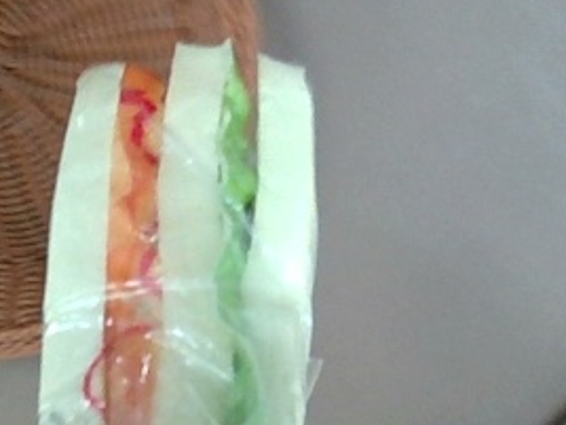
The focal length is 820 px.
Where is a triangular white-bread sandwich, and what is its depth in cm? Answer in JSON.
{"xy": [182, 231], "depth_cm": 15.2}
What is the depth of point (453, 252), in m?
0.456
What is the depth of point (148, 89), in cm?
16.7
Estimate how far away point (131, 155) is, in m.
0.158
